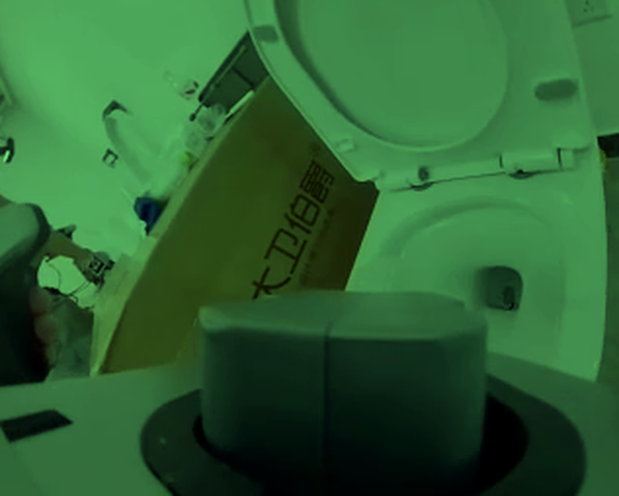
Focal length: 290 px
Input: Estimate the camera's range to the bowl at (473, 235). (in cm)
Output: 44.4
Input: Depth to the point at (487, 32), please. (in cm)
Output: 19.4
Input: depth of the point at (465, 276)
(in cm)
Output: 50.0
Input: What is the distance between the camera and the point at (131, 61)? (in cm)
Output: 99.5
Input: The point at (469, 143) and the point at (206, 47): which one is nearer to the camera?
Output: point at (469, 143)
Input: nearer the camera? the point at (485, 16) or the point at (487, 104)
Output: point at (485, 16)
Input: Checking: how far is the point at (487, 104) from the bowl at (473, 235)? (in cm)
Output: 24.6
